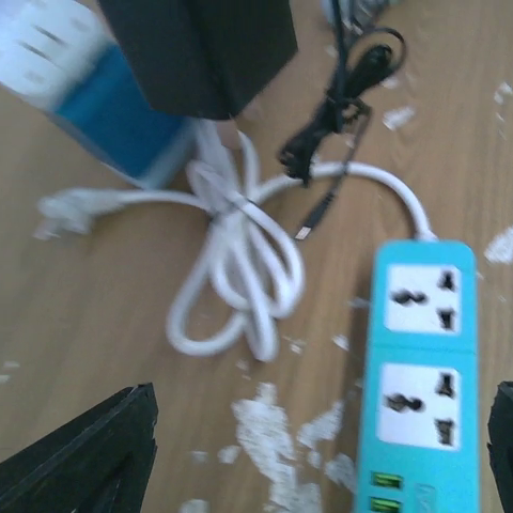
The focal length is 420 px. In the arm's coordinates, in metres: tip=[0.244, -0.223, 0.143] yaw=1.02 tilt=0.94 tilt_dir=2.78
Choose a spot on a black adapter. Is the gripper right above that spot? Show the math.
Black adapter: pixel (202, 56)
Spot straight below the gripper: (378, 440)
Error right in the image ≈ -0.010 m
Error up in the image ≈ 0.060 m
Image right, in the arm's axes = (cos(yaw), sin(yaw)) = (cos(1.02), sin(1.02)) = (0.523, 0.852)
Image up, in the arm's axes = (-sin(yaw), cos(yaw)) = (-0.852, 0.523)
Move = error right · image right + error up · image up = -0.010 · (0.523, 0.852) + 0.060 · (-0.852, 0.523) = (-0.056, 0.023) m
Goal = tip + move = (0.244, -0.223) + (-0.056, 0.023) = (0.188, -0.200) m
Distance to move = √((-0.056)² + 0.023²) = 0.061 m
Lined up (within 0.02 m)? 0.061 ≥ 0.02, so no
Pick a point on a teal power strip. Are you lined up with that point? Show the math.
Teal power strip: pixel (418, 459)
Spot straight below the gripper: (378, 440)
Error right in the image ≈ 0.016 m
Error up in the image ≈ -0.008 m
Image right, in the arm's axes = (cos(yaw), sin(yaw)) = (cos(1.02), sin(1.02)) = (0.523, 0.852)
Image up, in the arm's axes = (-sin(yaw), cos(yaw)) = (-0.852, 0.523)
Move = error right · image right + error up · image up = 0.016 · (0.523, 0.852) + (-0.008) · (-0.852, 0.523) = (0.015, 0.009) m
Goal = tip + move = (0.244, -0.223) + (0.015, 0.009) = (0.259, -0.214) m
Distance to move = √(0.015² + 0.009²) = 0.017 m
Lined up (within 0.02 m)? 0.017 < 0.02, so yes
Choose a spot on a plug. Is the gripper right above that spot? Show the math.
Plug: pixel (40, 47)
Spot straight below the gripper: (378, 440)
Error right in the image ≈ -0.169 m
Error up in the image ≈ 0.206 m
Image right, in the arm's axes = (cos(yaw), sin(yaw)) = (cos(1.02), sin(1.02)) = (0.523, 0.852)
Image up, in the arm's axes = (-sin(yaw), cos(yaw)) = (-0.852, 0.523)
Move = error right · image right + error up · image up = -0.169 · (0.523, 0.852) + 0.206 · (-0.852, 0.523) = (-0.264, -0.036) m
Goal = tip + move = (0.244, -0.223) + (-0.264, -0.036) = (-0.020, -0.259) m
Distance to move = √((-0.264)² + (-0.036)²) = 0.266 m
Lined up (within 0.02 m)? 0.266 ≥ 0.02, so no
